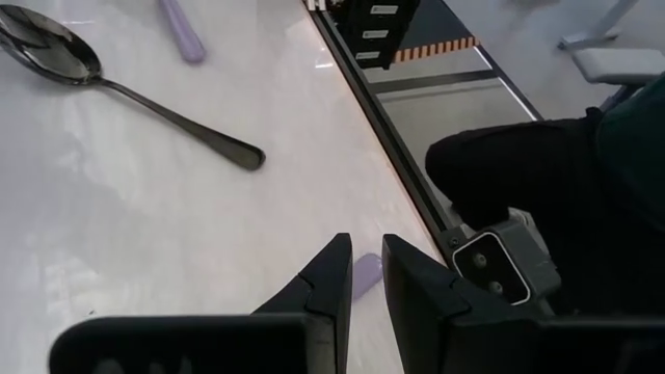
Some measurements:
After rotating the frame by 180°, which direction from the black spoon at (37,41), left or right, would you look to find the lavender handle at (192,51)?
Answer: left
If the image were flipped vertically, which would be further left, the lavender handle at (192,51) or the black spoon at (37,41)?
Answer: the black spoon
